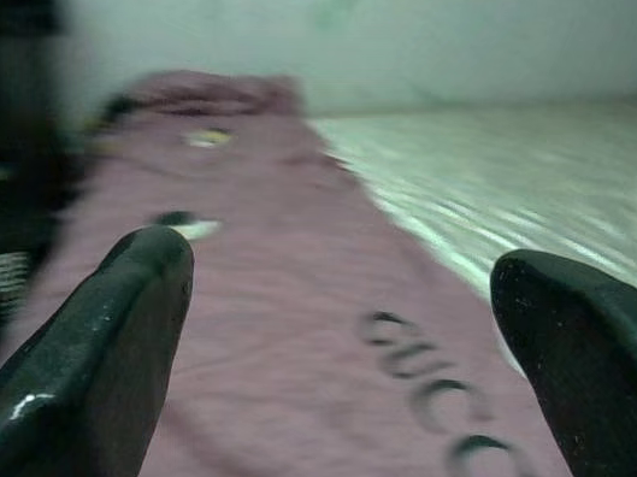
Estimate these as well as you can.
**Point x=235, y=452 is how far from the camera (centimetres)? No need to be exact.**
Point x=235, y=452 sits about 29 centimetres away.

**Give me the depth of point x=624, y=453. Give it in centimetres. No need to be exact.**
7 centimetres or so.

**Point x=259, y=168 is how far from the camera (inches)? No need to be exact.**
34 inches or so.

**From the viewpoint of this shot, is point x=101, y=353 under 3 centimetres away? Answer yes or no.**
no

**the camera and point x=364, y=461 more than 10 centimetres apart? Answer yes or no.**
yes

